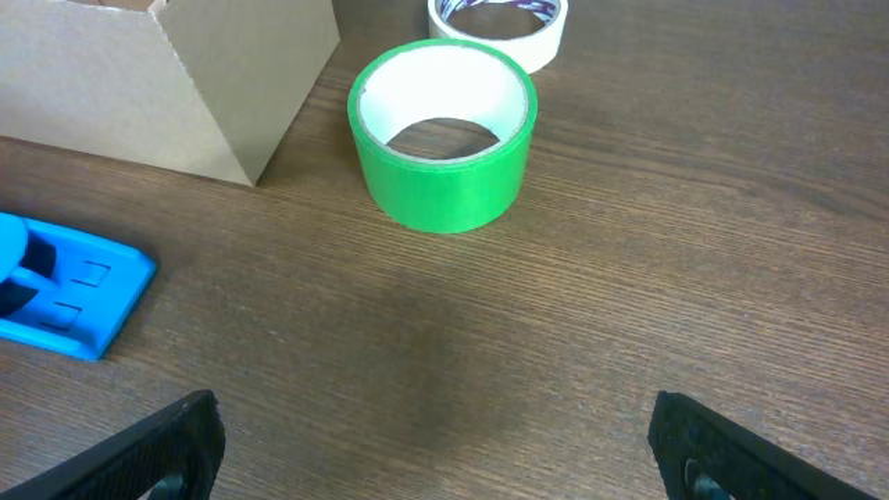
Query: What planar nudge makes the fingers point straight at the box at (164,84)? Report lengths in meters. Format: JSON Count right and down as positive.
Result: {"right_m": -0.122, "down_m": -0.055}
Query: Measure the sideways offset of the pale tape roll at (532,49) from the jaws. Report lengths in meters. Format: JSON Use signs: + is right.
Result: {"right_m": 0.056}
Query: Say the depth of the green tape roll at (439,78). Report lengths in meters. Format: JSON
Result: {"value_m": 0.249}
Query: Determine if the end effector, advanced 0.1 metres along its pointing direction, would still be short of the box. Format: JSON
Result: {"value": true}
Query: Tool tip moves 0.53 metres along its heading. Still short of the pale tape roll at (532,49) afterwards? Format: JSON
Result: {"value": false}
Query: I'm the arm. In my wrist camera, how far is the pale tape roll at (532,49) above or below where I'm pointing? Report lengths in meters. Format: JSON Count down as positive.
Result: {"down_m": -0.068}
